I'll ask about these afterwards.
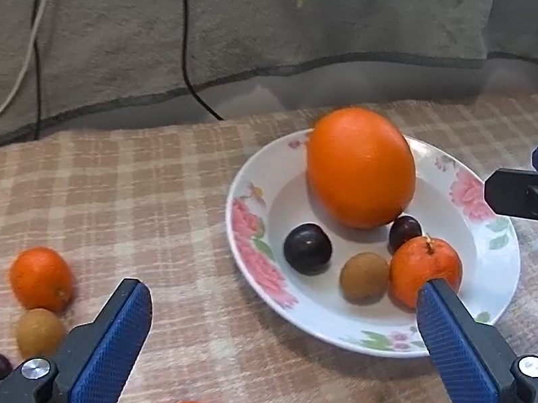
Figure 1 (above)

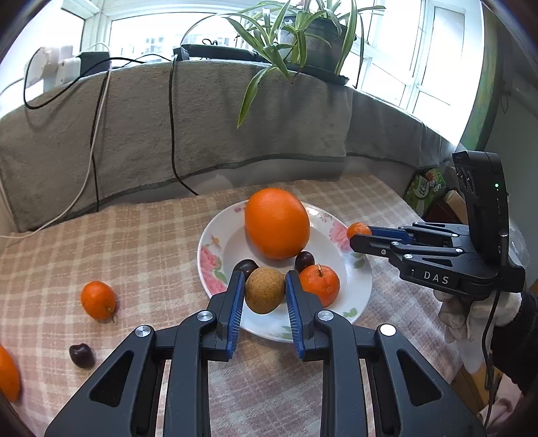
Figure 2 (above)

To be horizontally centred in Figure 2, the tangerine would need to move right.
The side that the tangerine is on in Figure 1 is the right.
